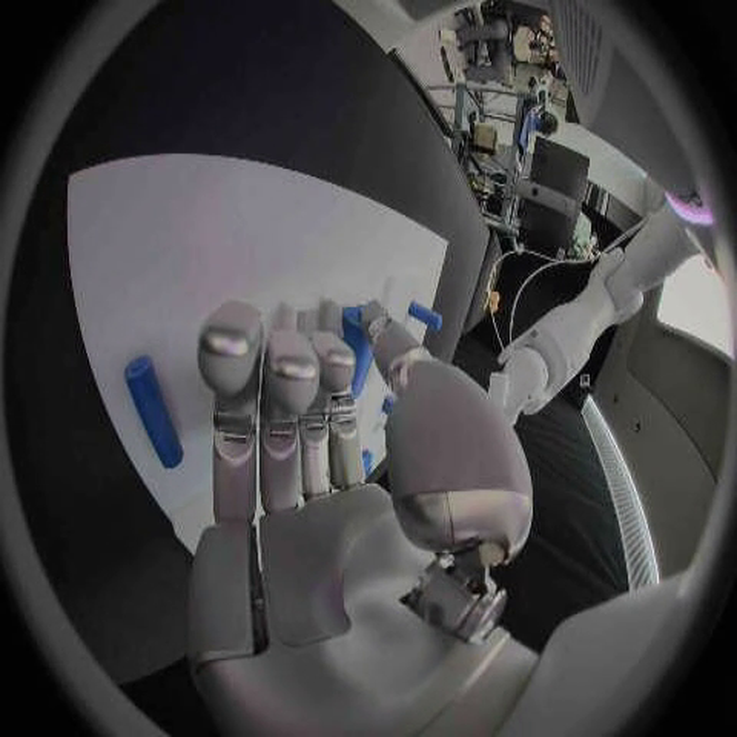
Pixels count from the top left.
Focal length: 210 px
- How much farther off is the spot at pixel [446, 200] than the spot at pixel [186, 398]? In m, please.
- Approx. 0.145 meters
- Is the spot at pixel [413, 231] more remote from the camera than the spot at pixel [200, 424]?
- Yes
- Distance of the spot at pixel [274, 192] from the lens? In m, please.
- Approx. 0.090 meters
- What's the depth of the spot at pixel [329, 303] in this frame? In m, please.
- Approx. 0.153 meters
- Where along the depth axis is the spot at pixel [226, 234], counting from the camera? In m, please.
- Approx. 0.081 meters
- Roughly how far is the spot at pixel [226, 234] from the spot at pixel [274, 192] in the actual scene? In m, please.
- Approx. 0.031 meters
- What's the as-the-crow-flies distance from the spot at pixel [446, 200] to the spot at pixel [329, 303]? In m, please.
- Approx. 0.220 meters
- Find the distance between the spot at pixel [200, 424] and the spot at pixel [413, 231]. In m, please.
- Approx. 0.239 meters
